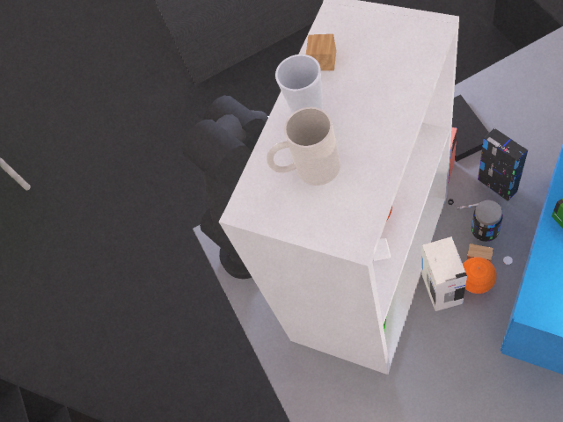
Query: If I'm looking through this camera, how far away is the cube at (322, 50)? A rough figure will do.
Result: Looking through the camera, the cube at (322, 50) is about 1.0 m away.
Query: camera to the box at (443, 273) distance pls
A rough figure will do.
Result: Measured from the camera, the box at (443, 273) is 1.4 m away.
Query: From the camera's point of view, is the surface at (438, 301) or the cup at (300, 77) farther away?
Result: Ranking the cup at (300, 77) and the surface at (438, 301) by depth, the farther comes out as the surface at (438, 301).
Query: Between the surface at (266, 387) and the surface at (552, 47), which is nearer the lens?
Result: Looking at the surface at (552, 47) and the surface at (266, 387), what sits nearer the lens is the surface at (552, 47).
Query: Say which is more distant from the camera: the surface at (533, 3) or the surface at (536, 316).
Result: Between the surface at (533, 3) and the surface at (536, 316), the greater distance from the camera belongs to the surface at (533, 3).
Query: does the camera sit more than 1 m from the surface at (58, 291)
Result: Yes.
